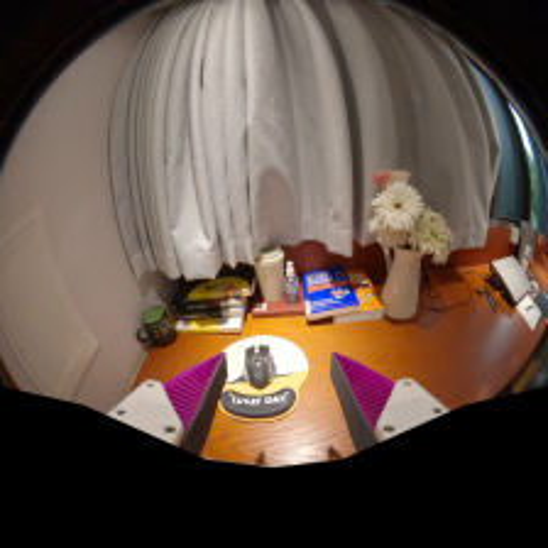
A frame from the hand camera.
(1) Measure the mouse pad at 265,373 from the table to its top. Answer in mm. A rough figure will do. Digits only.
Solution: 42
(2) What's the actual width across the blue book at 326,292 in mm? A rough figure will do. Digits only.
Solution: 154
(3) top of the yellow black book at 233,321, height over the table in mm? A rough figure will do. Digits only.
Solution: 49
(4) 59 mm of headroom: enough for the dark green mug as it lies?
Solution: no
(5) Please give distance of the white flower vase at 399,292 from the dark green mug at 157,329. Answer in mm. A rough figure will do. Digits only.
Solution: 674
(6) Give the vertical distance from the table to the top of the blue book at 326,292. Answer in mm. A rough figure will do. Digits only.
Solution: 62
